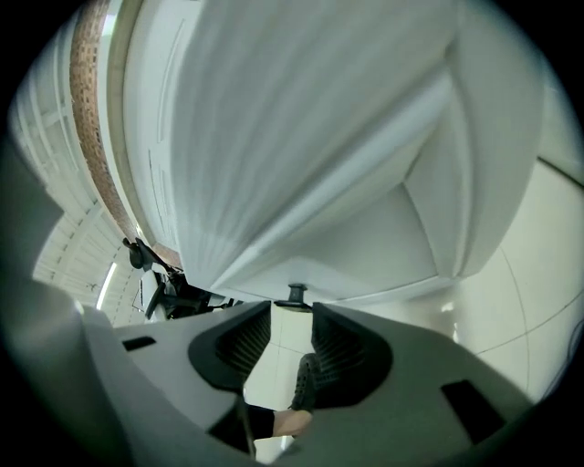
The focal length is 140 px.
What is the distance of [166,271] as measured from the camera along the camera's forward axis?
2.150ft

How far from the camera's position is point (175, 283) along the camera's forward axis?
2.223 ft

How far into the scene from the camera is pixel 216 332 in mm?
54

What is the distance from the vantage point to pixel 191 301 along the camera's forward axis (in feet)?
2.130

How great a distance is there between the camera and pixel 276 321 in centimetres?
61.0

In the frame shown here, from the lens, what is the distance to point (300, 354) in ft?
1.467

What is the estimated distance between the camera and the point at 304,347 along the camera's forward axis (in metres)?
0.455

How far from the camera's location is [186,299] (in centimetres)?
63.4
